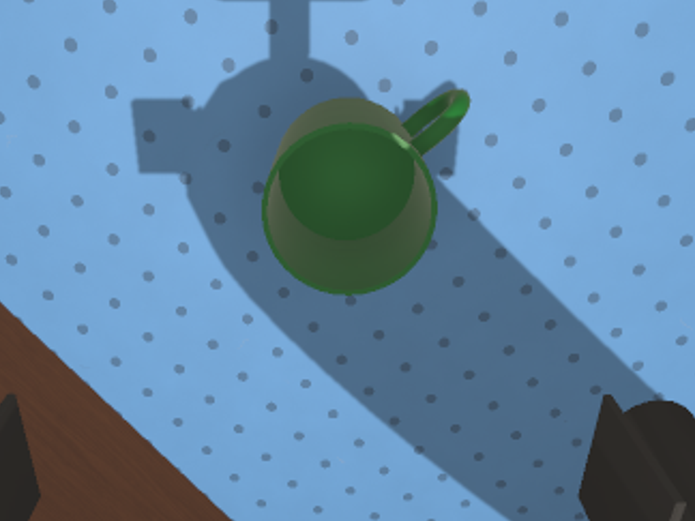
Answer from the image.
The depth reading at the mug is 440 millimetres.
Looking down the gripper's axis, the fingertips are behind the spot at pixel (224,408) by 353 millimetres.
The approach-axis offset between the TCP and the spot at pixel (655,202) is 349 millimetres.
